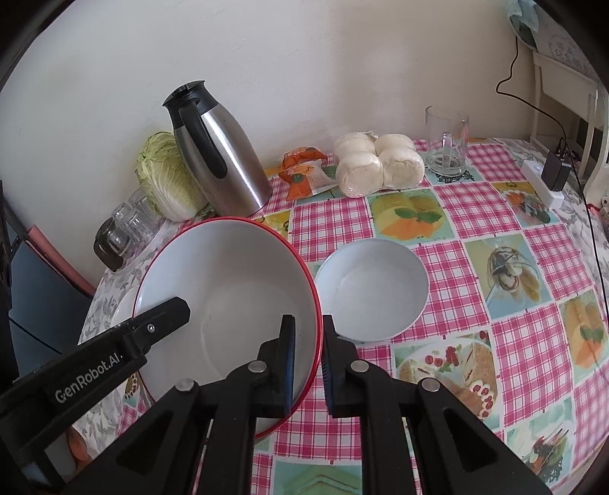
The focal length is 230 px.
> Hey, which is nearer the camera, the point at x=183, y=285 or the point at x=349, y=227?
Going with the point at x=183, y=285.
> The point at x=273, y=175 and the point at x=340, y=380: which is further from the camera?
I think the point at x=273, y=175.
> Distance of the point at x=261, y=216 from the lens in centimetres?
It's 42.3 cm away.
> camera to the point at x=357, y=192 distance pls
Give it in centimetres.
The depth is 36.0 cm.
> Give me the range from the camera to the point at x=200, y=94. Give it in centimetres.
Its depth is about 27.6 cm.
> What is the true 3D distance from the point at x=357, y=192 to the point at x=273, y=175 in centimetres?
About 22.9 cm, straight-line.
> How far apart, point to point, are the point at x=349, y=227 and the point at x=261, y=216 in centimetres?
Approximately 17.1 cm.
